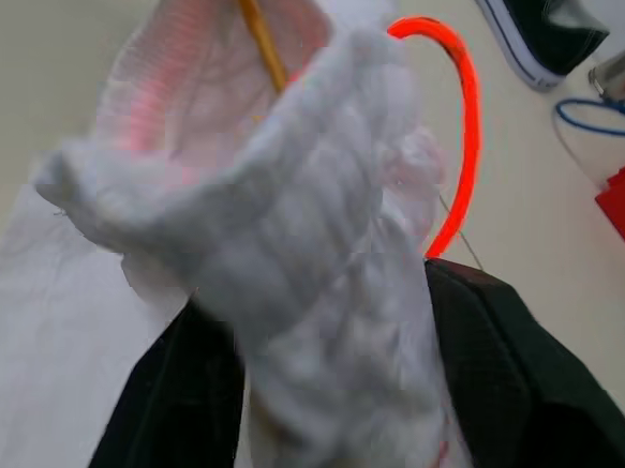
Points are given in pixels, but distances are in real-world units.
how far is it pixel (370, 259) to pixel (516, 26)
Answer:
50.4 cm
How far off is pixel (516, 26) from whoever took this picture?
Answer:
46.4 cm
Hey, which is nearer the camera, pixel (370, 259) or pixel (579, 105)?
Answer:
pixel (370, 259)
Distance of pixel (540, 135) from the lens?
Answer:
43.8 cm
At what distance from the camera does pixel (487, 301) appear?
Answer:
6.9 cm
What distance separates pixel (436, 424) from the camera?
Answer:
7.3 cm
